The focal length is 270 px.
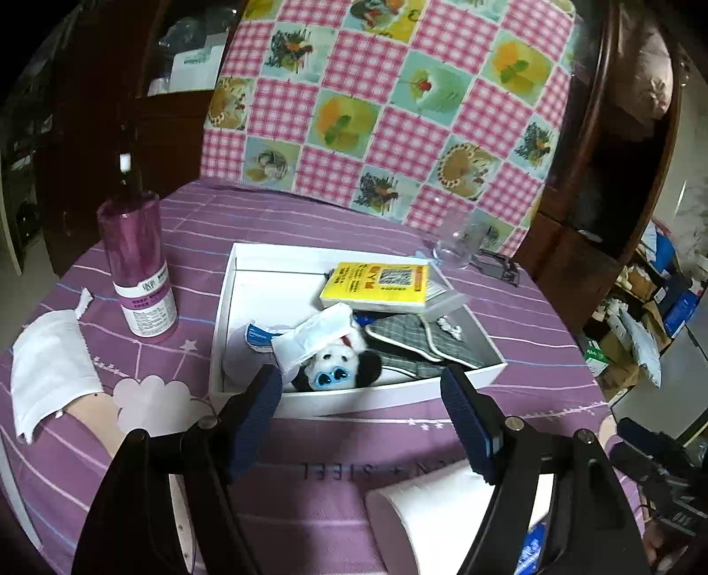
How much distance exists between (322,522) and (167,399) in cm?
15.1

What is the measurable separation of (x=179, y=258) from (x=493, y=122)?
0.555 meters

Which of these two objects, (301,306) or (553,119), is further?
(553,119)

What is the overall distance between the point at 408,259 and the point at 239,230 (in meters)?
0.268

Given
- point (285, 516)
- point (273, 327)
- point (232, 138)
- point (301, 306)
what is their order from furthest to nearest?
1. point (232, 138)
2. point (301, 306)
3. point (273, 327)
4. point (285, 516)

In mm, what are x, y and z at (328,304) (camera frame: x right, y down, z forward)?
(-31, 8, 265)

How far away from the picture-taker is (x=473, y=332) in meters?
0.290

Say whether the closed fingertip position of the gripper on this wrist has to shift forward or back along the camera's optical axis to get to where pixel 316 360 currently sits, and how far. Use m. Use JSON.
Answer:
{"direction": "forward", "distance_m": 0.073}

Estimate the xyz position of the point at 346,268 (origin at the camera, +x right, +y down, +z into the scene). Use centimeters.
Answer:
(-1.5, -3.1, 29.5)

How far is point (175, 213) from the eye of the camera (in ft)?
1.282

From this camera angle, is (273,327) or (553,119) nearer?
(273,327)

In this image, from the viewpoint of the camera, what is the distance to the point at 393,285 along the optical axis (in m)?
0.258

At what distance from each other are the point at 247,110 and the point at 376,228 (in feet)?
1.183

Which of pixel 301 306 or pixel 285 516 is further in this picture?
pixel 301 306

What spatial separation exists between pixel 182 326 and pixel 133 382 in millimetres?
81

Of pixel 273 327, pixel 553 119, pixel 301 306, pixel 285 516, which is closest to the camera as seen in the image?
pixel 285 516

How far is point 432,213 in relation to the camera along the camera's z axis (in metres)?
0.553

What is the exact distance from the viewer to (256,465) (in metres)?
0.155

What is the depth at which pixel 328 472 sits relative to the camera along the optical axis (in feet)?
0.544

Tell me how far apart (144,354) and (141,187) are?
0.147 metres

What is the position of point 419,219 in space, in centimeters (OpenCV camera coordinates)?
(12.9, -16.8, 56.8)

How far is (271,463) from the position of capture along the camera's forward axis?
159mm

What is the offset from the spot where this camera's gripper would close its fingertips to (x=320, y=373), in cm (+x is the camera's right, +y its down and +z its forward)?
(-2.9, 2.3, 6.4)

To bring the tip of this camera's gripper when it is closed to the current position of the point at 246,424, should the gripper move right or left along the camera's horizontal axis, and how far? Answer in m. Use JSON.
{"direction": "left", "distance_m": 0.036}

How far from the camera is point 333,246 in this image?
420mm

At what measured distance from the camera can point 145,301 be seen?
0.174 m

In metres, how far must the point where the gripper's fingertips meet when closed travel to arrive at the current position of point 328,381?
0.072
